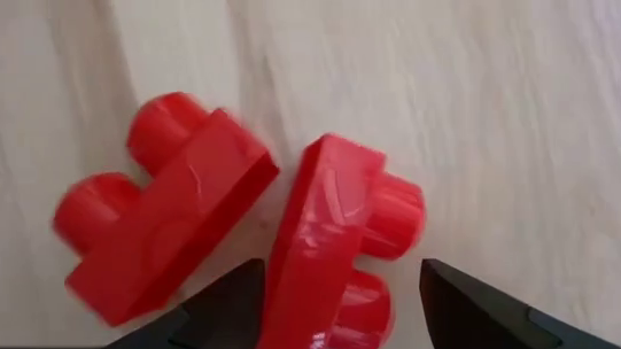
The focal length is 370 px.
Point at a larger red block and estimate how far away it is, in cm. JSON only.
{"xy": [142, 233], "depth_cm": 9.7}
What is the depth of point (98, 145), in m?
0.127
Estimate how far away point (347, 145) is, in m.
0.099
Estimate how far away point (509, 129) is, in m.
0.135
